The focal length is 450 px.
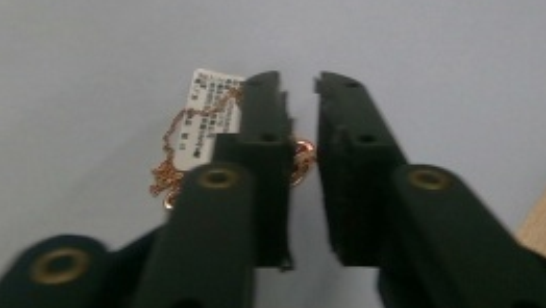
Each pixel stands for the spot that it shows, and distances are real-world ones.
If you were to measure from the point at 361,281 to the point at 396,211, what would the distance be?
0.166ft

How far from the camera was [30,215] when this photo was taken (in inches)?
4.41

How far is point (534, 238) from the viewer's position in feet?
0.48

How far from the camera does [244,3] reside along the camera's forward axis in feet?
0.45

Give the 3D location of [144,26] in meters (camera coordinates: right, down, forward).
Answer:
(-0.038, -0.038, 0.130)

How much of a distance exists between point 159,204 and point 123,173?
12mm

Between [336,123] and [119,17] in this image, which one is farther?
[119,17]

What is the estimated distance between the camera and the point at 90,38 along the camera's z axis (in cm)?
12.7

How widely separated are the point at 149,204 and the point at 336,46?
72 mm

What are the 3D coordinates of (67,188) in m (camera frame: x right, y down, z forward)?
(-0.052, 0.009, 0.115)

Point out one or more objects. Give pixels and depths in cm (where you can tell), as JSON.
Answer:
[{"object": "white printed tag", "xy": [205, 111], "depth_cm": 12.4}, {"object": "thin copper-coloured chain", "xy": [167, 177]}]

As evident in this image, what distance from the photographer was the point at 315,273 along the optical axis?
11.8 centimetres

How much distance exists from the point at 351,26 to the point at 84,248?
106 mm

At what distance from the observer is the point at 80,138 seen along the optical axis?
0.12 metres

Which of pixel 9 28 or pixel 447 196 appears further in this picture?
pixel 9 28

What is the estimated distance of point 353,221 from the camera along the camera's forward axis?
0.08 meters

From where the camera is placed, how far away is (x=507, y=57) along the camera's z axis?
0.476ft

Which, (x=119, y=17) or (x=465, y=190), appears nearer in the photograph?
(x=465, y=190)
